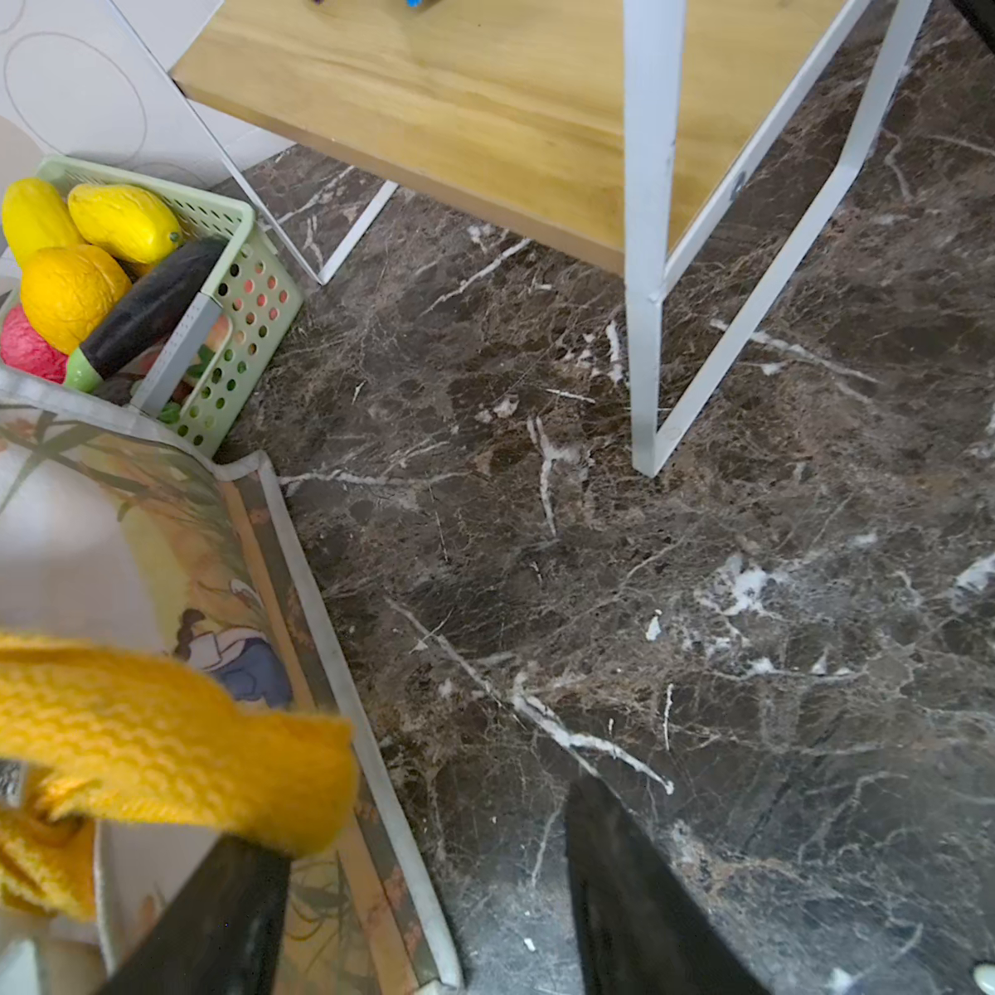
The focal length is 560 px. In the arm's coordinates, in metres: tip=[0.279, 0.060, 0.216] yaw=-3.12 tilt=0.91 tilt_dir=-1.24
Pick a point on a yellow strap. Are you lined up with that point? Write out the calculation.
Yellow strap: at (151, 740)
Going straight down, the gripper lands at: (582, 759)
Gap right in the image ≈ -0.034 m
Gap up in the image ≈ 0.011 m
Image right, in the arm's axes = (cos(yaw), sin(yaw)) = (cos(-3.12), sin(-3.12)) = (-1.000, -0.022)
Image up, in the arm's axes = (-sin(yaw), cos(yaw)) = (0.022, -1.000)
Move = gap right * image right + gap up * image up = -0.034 * (-1.000, -0.022) + 0.011 * (0.022, -1.000) = (0.034, -0.010) m
Target = tip + move = (0.279, 0.060) + (0.034, -0.010) = (0.313, 0.050) m
Distance to move = sqrt(0.034^2 + (-0.010)^2) = 0.035 m
Lined up (within 0.02 m)? 0.035 >= 0.02, so no
